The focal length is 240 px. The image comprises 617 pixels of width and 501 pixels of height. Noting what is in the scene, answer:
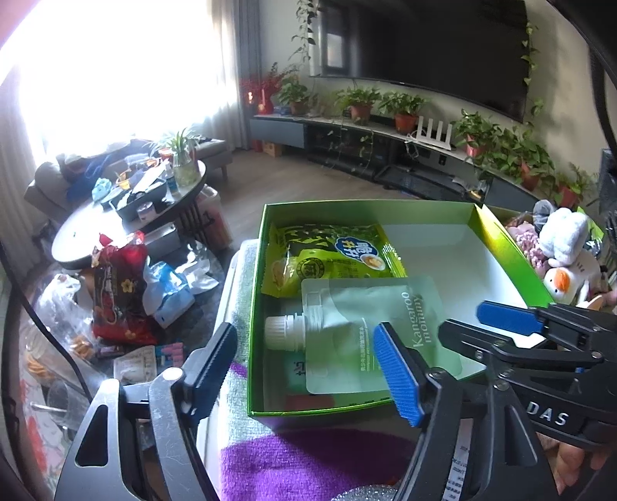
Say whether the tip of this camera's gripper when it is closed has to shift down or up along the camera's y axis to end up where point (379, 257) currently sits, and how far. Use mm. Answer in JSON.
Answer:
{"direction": "up", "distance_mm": 40}

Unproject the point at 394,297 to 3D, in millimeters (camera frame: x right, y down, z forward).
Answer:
(68, 26, 174)

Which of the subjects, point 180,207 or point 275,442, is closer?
point 275,442

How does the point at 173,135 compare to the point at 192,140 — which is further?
the point at 192,140

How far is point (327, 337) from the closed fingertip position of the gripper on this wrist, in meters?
0.027

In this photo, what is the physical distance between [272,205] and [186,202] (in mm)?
587

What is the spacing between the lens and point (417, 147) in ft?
4.274

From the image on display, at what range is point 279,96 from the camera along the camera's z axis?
5.271 ft

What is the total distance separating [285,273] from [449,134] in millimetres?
1523

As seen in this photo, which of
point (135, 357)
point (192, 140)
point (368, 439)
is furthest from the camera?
point (192, 140)

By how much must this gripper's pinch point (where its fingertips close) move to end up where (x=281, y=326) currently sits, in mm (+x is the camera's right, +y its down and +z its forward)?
(-16, 6, 17)

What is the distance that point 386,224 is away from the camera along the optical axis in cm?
26.3

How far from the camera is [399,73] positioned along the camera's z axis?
1.090 metres

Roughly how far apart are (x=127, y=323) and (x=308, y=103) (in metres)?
1.929

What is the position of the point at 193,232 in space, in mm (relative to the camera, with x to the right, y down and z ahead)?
(-405, -110, 780)

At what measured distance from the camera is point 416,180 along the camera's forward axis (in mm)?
1322

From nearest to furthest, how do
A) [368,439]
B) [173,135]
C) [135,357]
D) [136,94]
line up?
[368,439]
[135,357]
[173,135]
[136,94]

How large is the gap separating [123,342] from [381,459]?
1.598ft

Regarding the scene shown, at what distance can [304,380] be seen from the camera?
14.1cm

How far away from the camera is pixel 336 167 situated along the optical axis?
171.6 cm

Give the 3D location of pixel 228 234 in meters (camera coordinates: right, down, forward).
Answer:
(-0.363, -0.133, 1.054)

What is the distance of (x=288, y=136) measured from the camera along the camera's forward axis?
1786 mm

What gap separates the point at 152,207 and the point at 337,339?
649 millimetres

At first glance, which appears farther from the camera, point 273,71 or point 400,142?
point 273,71

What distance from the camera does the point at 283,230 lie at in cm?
24.5

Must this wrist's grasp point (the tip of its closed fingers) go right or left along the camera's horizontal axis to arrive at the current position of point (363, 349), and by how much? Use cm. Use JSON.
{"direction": "right", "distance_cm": 3.8}

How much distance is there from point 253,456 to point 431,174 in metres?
1.614
